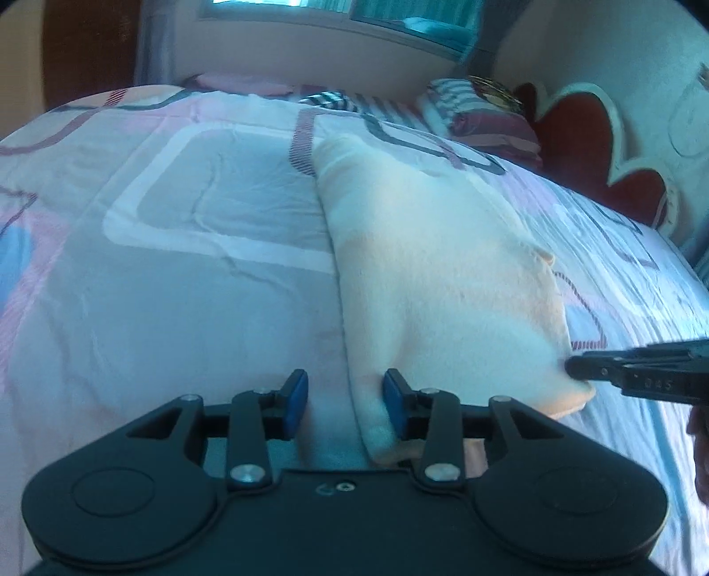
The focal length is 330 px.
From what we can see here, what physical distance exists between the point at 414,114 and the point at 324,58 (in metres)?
0.612

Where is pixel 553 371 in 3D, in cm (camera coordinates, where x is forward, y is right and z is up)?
(18.7, 13.8, -4.7)

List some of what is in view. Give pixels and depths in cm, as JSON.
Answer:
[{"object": "folded cream knit garment", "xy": [443, 266], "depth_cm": 20.7}]

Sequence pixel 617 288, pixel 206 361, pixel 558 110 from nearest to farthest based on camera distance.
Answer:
pixel 206 361 → pixel 617 288 → pixel 558 110

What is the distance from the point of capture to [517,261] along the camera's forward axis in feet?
0.746

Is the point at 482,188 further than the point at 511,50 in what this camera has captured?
No

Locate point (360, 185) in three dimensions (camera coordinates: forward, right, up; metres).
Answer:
(0.235, 0.009, 0.087)

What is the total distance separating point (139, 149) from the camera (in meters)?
0.268

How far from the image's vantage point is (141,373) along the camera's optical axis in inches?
5.34

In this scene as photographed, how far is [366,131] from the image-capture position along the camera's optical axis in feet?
1.428

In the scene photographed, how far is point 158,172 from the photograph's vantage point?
0.247 meters

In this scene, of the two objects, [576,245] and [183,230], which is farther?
[576,245]

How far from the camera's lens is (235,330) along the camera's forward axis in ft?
0.552

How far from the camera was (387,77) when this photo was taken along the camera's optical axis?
159.8 centimetres

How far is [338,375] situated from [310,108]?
0.460m

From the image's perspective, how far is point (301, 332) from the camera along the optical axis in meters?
0.179

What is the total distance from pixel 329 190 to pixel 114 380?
20.5cm

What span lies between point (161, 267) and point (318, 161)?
18.1 cm
